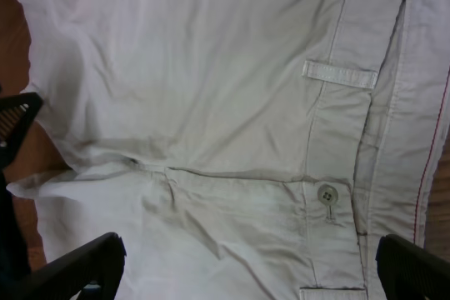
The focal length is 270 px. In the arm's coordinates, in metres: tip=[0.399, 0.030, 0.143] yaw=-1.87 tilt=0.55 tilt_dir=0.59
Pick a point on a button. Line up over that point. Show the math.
Button: pixel (327, 192)
Where the gripper would land: (327, 175)
Error right in the picture ≈ 0.000 m
Error up in the picture ≈ -0.015 m
Picture right, in the arm's axes = (cos(yaw), sin(yaw)) = (cos(-1.87), sin(-1.87)) = (-0.295, -0.956)
Picture up, in the arm's axes = (-sin(yaw), cos(yaw)) = (0.956, -0.295)
Move = error right × picture right + error up × picture up = 0.000 × (-0.295, -0.956) + (-0.015) × (0.956, -0.295) = (-0.014, 0.004) m
Goal = tip + move = (0.399, 0.030) + (-0.014, 0.004) = (0.385, 0.034) m
Length of the move = √((-0.014)² + 0.004²) = 0.015 m
Already lined up (within 0.02 m)? 0.015 < 0.02, so yes
